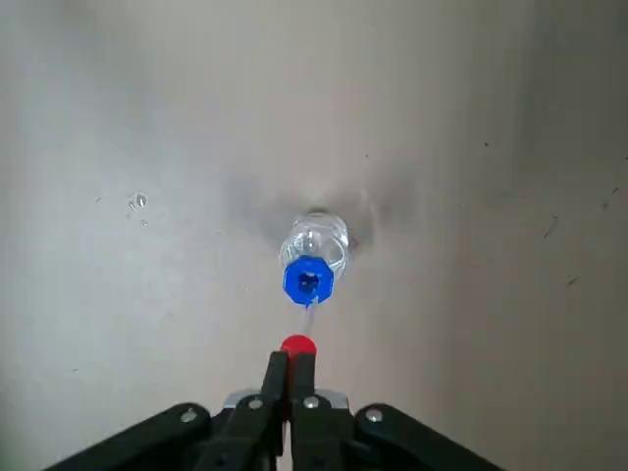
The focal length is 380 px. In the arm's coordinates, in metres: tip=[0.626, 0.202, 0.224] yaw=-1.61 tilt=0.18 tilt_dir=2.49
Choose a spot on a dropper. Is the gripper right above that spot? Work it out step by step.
Dropper: at (299, 344)
Going straight down, the gripper lands at: (319, 275)
Error right in the picture ≈ 0.003 m
Error up in the picture ≈ 0.011 m, ignoring height (the point only appears below the landing spot because of the viewpoint)
Picture right, in the arm's axes = (cos(yaw), sin(yaw)) = (cos(-1.61), sin(-1.61)) = (-0.039, -0.999)
Picture up, in the arm's axes = (-sin(yaw), cos(yaw)) = (0.999, -0.039)
Move = error right × picture right + error up × picture up = 0.003 × (-0.039, -0.999) + 0.011 × (0.999, -0.039) = (0.011, -0.003) m
Goal = tip + move = (0.626, 0.202) + (0.011, -0.003) = (0.637, 0.199) m
Length of the move = √(0.011² + (-0.003)²) = 0.011 m
Lined up (within 0.02 m)? 0.011 < 0.02, so yes
